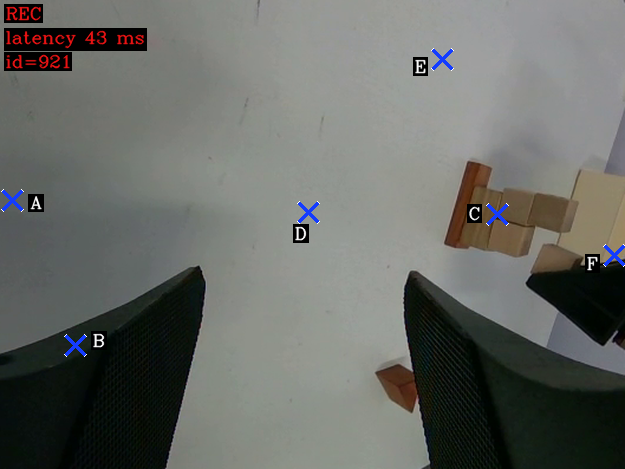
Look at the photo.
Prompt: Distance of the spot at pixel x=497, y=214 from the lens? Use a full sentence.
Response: The spot at pixel x=497, y=214 has a depth from the camera of 44.1 cm.

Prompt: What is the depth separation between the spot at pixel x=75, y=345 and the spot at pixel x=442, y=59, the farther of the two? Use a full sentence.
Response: Subtracting the depth of the spot at pixel x=75, y=345 from that of the spot at pixel x=442, y=59 gives 30.1 cm.

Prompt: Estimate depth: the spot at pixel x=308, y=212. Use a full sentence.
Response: From the lens, the spot at pixel x=308, y=212 is about 32.9 cm away.

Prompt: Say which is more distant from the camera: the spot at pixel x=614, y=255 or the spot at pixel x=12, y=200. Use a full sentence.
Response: Out of the spot at pixel x=614, y=255 and the spot at pixel x=12, y=200, the one further from the camera is the spot at pixel x=614, y=255.

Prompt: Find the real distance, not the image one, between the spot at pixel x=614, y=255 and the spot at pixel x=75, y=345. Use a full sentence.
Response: The spot at pixel x=75, y=345 lies at a distance from the spot at pixel x=614, y=255 of about 90.0 cm.

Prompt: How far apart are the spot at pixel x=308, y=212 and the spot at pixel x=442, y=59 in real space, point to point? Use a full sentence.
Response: The direct distance between the spot at pixel x=308, y=212 and the spot at pixel x=442, y=59 works out to 18.3 cm.

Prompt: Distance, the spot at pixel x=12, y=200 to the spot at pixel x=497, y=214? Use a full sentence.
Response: The real-world distance between the spot at pixel x=12, y=200 and the spot at pixel x=497, y=214 is approximately 39.1 cm.

